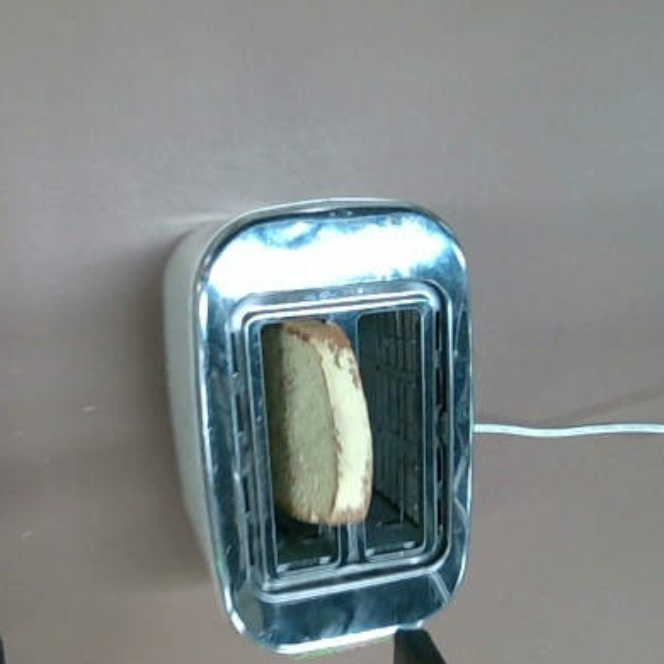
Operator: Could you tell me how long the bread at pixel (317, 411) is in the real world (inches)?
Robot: 4.0
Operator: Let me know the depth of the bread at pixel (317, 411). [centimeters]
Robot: 32.0
